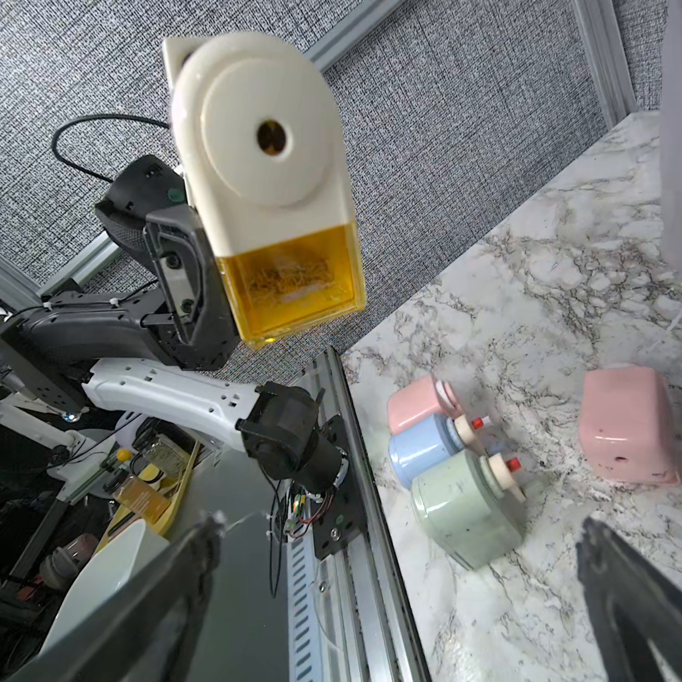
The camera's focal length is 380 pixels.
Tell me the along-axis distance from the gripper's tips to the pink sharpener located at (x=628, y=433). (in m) 0.145 m.
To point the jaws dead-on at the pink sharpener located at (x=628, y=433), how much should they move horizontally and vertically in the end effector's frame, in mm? Right: 158 mm and down: 89 mm.
